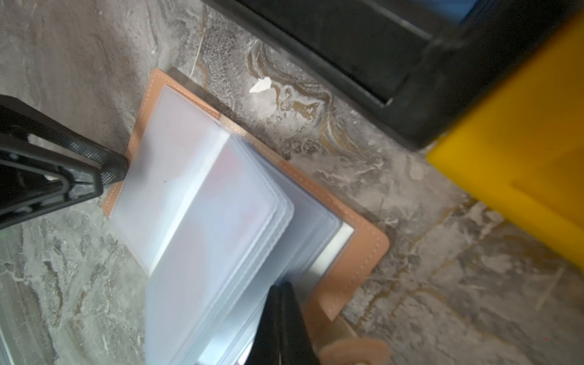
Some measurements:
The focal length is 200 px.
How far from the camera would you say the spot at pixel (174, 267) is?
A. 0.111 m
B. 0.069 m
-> A
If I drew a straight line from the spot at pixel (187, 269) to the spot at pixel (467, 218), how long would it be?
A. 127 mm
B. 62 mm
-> A
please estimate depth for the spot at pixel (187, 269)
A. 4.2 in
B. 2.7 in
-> A
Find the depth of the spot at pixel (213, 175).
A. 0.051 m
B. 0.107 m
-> B
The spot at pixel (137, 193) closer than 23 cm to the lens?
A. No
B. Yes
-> B
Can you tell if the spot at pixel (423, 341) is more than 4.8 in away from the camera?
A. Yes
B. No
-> B
